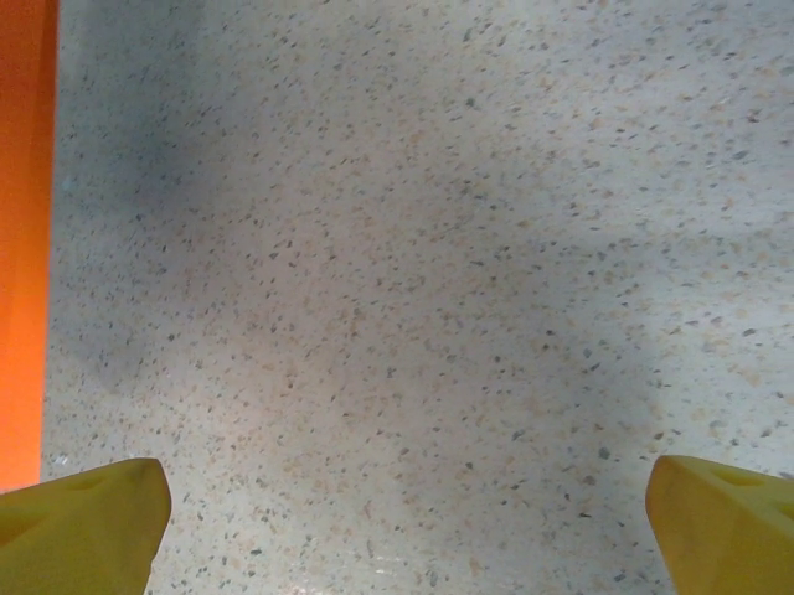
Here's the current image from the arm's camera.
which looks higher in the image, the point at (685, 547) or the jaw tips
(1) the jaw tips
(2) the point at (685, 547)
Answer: (1) the jaw tips
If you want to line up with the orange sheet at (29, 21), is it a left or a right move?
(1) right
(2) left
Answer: (2) left
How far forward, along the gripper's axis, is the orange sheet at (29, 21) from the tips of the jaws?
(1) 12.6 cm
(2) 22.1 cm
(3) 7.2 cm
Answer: (1) 12.6 cm
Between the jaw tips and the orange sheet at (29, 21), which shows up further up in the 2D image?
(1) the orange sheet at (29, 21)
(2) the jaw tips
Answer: (1) the orange sheet at (29, 21)
